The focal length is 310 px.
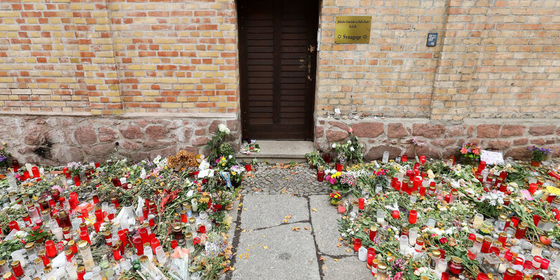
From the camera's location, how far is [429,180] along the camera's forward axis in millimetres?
4224

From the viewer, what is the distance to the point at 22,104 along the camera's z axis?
4365 mm

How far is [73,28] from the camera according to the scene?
3969 mm

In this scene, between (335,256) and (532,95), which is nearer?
(335,256)

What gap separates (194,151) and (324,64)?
2.30 m

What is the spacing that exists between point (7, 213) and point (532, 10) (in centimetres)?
692

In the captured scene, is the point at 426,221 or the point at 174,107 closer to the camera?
the point at 426,221

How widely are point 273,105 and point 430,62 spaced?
233cm

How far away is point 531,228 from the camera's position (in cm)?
348

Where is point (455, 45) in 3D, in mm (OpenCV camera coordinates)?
(2326, -1265, 4255)

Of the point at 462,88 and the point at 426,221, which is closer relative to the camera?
the point at 426,221

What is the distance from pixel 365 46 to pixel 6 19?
15.9ft

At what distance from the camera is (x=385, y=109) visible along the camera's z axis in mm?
4654

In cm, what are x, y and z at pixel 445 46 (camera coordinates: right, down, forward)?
(219, -124, 425)

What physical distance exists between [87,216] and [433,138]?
475 centimetres

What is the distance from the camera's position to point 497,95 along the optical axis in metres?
4.57

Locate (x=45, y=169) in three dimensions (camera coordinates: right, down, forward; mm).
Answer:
(-3563, 451, 4597)

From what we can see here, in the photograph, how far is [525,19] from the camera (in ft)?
13.8

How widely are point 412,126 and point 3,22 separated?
19.1ft

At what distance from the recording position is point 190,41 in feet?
13.6

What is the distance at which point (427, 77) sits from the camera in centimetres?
448
